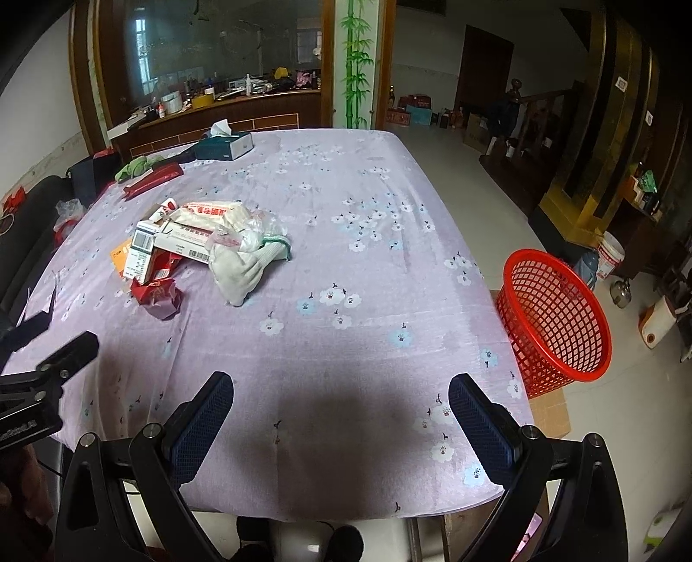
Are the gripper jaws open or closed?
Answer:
The gripper jaws are open.
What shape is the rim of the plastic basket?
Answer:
The basket's rim is round.
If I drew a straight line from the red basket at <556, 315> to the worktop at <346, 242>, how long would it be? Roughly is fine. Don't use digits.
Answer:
thirty-six centimetres
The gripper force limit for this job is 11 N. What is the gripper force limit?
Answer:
11 N
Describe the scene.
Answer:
A large table with a pale lavender floral cloth fills the middle of a room, with small boxes, packets and a white cloth item piled on its left side. A red plastic basket stands to the right of the table, and a cluttered wooden counter is behind it. Two black gripper jaws are in the foreground.
